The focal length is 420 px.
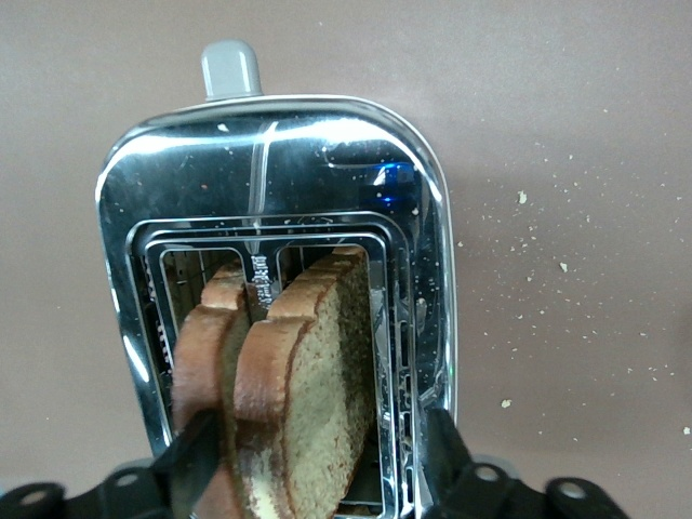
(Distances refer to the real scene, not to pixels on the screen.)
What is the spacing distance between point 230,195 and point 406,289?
0.077m

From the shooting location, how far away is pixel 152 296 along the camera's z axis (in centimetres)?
18.4

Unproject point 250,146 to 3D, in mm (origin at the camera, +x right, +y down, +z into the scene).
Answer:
(-37, -43, 154)

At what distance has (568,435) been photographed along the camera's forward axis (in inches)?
14.91

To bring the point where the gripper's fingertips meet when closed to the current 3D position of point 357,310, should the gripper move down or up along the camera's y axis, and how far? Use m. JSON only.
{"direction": "up", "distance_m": 0.039}

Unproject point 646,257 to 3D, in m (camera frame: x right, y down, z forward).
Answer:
(0.229, -0.005, 0.321)

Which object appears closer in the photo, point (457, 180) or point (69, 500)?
point (69, 500)

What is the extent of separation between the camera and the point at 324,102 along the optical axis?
5.93 inches

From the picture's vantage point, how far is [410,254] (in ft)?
0.520

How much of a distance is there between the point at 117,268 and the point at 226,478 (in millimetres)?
100

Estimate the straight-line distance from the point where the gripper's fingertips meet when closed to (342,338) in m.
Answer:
0.039

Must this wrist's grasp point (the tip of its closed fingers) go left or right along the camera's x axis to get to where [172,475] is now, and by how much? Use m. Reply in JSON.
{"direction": "left", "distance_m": 0.039}

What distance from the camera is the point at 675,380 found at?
1.140ft

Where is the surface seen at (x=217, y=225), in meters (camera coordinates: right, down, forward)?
(-0.052, -0.015, 0.166)

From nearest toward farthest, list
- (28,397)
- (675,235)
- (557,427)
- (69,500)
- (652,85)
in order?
(69,500)
(652,85)
(675,235)
(557,427)
(28,397)

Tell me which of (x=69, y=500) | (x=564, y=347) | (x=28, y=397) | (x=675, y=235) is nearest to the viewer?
(x=69, y=500)

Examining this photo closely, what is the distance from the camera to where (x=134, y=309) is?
18.7 cm

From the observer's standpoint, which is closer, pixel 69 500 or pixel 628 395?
pixel 69 500

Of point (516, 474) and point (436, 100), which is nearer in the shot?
point (436, 100)

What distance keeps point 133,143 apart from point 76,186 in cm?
26.9

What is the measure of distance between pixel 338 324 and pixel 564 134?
0.234 m

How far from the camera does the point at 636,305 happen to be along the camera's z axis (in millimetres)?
333

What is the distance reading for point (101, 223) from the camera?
17.6cm

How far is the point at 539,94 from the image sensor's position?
29.8cm

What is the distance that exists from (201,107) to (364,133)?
2.56 inches

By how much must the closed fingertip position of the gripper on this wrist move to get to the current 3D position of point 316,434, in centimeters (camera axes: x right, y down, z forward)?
(-0.3, 0.5, 0.2)

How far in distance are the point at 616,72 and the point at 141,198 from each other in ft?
1.025
